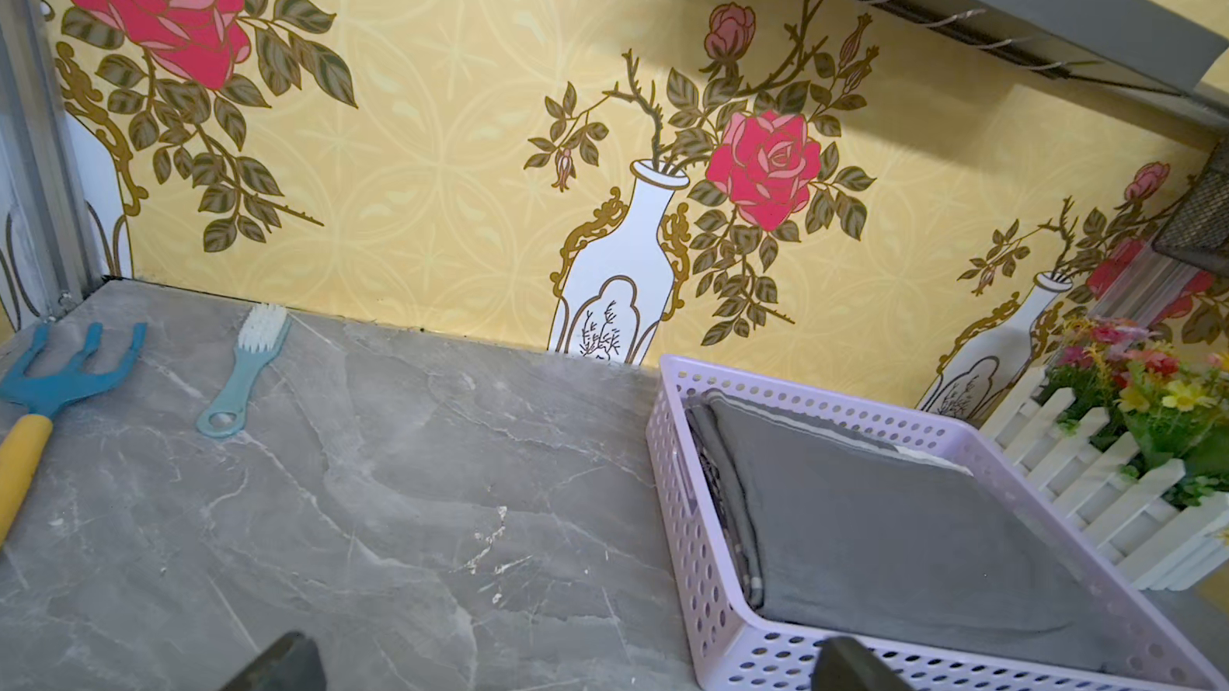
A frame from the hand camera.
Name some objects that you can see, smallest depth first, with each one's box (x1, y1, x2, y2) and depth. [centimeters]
- folded gray cloth: [686, 391, 1123, 670], 36.4 cm
- blue brush: [197, 304, 288, 439], 46.2 cm

